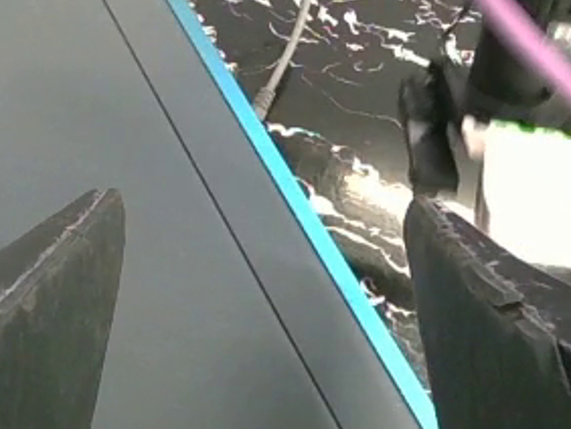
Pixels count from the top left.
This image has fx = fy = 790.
The spot at pixel column 181, row 381 — depth? Use centimeters.
I'd estimate 17.4cm.
I want to know how far the spot at pixel column 241, row 144 is from the camera. Use centimeters.
19.9cm.
What depth does the camera see the spot at pixel column 248, row 75 at? Use centimeters.
58.0cm, roughly.
I want to know how far the spot at pixel column 17, row 205 is from the camera. Use centimeters.
Estimated at 18.8cm.
Estimate the distance from the camera to the spot at pixel column 470, row 282. Use centimeters.
Close to 11.2cm.
What is the true 3D distance from the spot at pixel column 248, row 75 to the spot at pixel column 470, row 282? Use centimeters.
Estimated: 48.5cm.
The spot at pixel column 241, row 144 and the spot at pixel column 452, row 164: distance? Use centimeters.
Close to 18.1cm.
